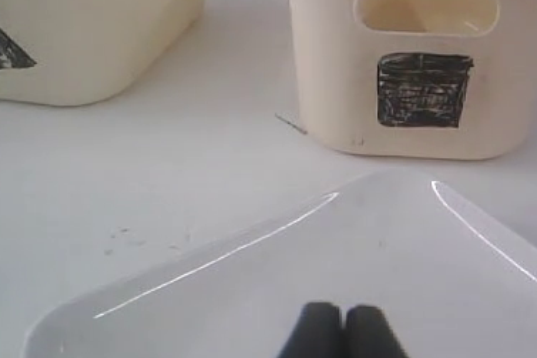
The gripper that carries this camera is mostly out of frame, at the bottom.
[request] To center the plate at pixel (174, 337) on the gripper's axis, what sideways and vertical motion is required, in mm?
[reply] 78 mm to the left; 126 mm down
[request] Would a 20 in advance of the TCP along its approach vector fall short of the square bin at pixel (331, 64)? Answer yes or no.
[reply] no
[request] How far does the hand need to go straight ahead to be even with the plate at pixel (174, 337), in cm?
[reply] about 18.8 cm
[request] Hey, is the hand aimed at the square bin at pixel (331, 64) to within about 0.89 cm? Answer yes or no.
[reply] no
